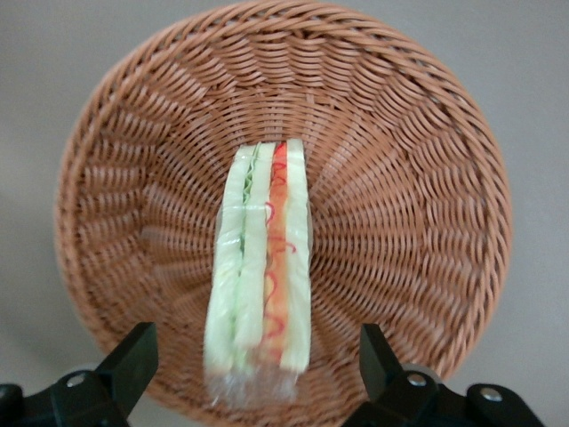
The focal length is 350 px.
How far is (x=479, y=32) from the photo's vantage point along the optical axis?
0.765 feet

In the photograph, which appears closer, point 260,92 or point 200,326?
point 260,92

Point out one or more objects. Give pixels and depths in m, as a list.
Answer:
- basket [427, 178]: 0.240 m

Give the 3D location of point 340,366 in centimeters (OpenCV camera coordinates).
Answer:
(4.3, 11.7, 27.3)

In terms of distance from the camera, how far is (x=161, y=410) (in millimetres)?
325

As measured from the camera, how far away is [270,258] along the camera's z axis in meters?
0.176

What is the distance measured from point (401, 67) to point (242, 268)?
14.5 cm

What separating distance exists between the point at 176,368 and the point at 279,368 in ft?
0.471

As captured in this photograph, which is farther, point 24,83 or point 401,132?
point 24,83

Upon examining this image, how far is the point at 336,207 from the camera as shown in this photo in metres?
0.261

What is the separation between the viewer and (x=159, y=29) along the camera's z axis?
25.1 cm

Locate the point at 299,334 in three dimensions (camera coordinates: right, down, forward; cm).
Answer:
(0.6, 5.4, 16.0)

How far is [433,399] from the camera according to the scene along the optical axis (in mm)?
97

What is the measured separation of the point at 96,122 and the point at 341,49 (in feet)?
0.514

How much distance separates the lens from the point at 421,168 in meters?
0.241

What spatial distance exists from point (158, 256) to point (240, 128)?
122mm

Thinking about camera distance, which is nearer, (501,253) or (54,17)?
(501,253)

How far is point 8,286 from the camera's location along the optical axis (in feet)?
1.018
